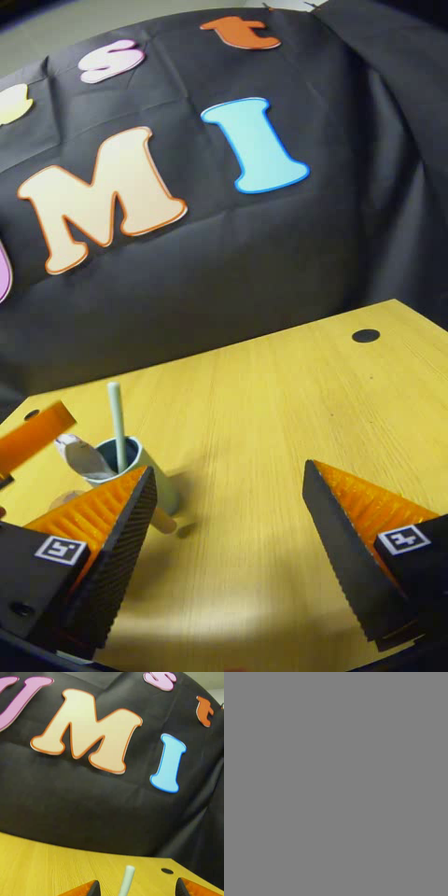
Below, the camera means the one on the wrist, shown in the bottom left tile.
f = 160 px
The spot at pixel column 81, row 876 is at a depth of thirty-five centimetres.
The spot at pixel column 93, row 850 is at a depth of fifty-nine centimetres.
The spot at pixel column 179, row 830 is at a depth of seventy-four centimetres.
